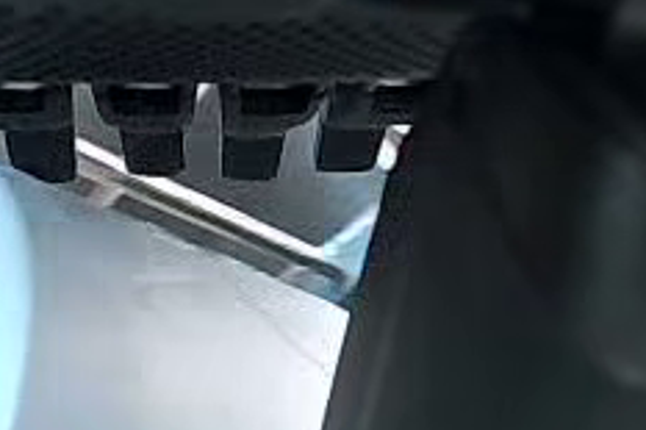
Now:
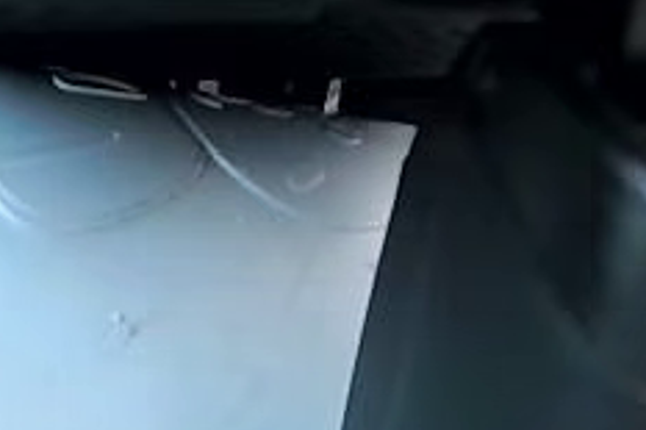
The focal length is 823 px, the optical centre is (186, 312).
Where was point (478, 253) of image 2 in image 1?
on the gripper
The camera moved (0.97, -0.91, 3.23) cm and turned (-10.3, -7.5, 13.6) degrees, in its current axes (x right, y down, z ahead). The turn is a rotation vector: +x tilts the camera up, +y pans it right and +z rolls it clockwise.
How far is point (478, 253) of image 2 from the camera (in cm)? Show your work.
Match in image 1: it moves with the camera, so can't triangulate
Estimated depth: about 5.3 cm
